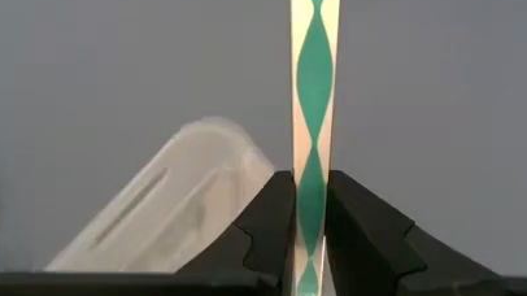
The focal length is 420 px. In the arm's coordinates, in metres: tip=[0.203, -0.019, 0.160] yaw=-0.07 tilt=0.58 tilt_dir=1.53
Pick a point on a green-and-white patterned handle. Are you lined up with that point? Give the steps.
Green-and-white patterned handle: at (317, 46)
Where the gripper would land: (288, 202)
Offset right in the image ≈ 0.000 m
Offset up in the image ≈ 0.025 m
Image right, in the arm's axes = (cos(yaw), sin(yaw)) = (cos(-0.07), sin(-0.07)) = (0.998, -0.070)
Image up, in the arm's axes = (-sin(yaw), cos(yaw)) = (0.070, 0.998)
Move = offset right × image right + offset up × image up = 0.000 × (0.998, -0.070) + 0.025 × (0.070, 0.998) = (0.002, 0.025) m
Goal = tip + move = (0.203, -0.019) + (0.002, 0.025) = (0.205, 0.006) m
Length of the move = √(0.002² + 0.025²) = 0.025 m
Lined up (within 0.02 m)? 0.025 ≥ 0.02, so no
